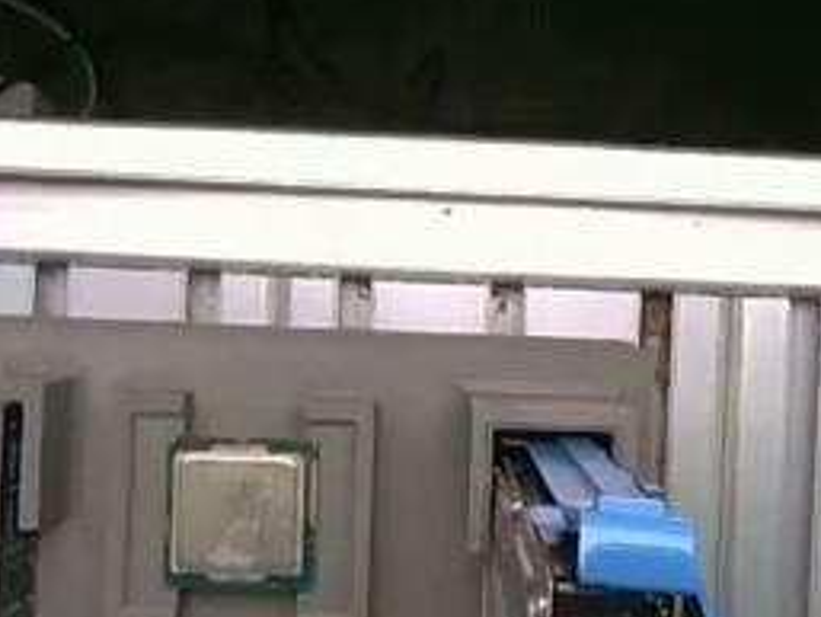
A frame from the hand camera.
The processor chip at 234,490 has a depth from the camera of 0.311 m.
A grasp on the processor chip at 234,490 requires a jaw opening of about 0.035 m.
